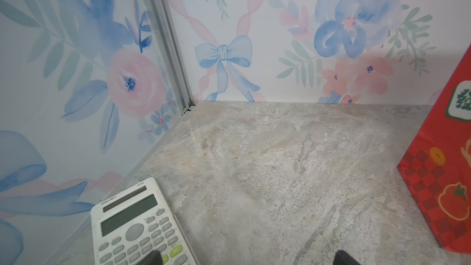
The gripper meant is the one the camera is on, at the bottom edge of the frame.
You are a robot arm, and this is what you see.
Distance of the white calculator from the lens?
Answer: 19.8cm
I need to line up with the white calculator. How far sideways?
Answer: Left by 12.6cm
